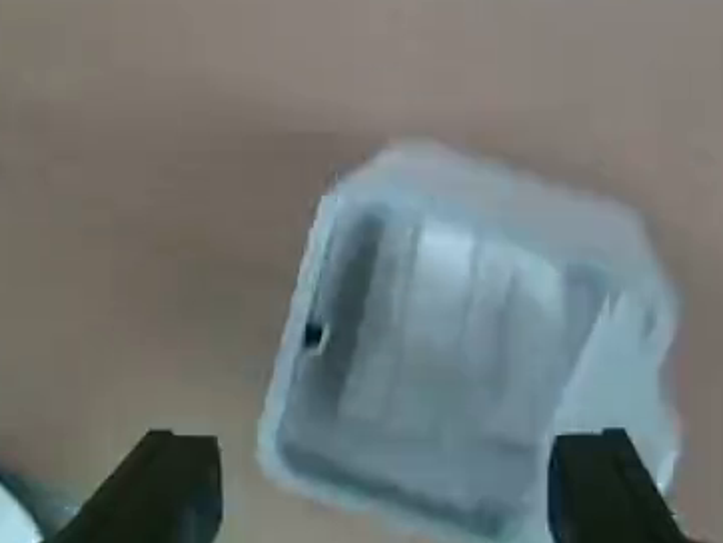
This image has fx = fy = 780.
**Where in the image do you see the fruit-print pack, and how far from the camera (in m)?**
Not in the image.

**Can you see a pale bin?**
Yes.

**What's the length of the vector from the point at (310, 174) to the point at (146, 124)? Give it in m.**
0.098 meters.

